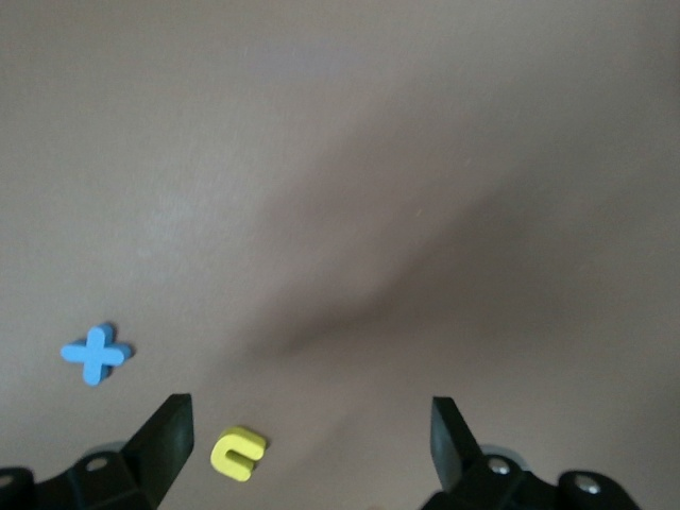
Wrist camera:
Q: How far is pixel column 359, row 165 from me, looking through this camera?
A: 201 millimetres.
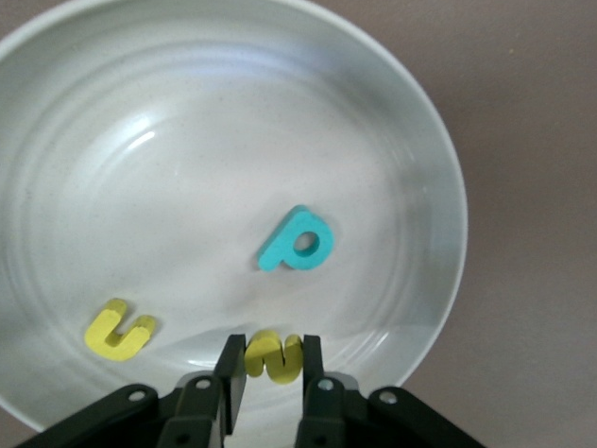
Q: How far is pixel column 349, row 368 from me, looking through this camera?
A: 181 millimetres.
